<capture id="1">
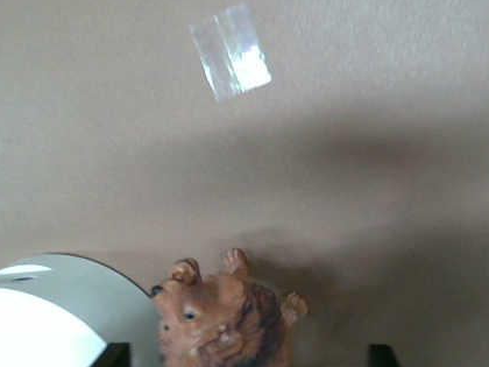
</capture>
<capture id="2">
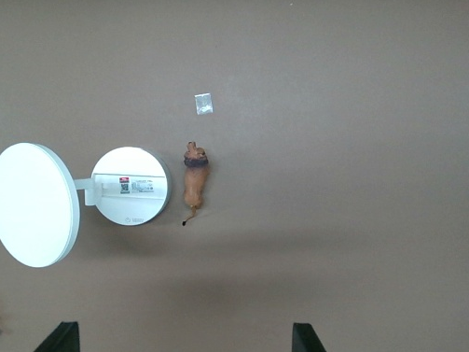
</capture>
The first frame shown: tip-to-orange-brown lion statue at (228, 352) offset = 0 cm to the left; 2 cm up; 4 cm back
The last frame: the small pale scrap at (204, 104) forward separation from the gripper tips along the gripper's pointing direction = 41 cm
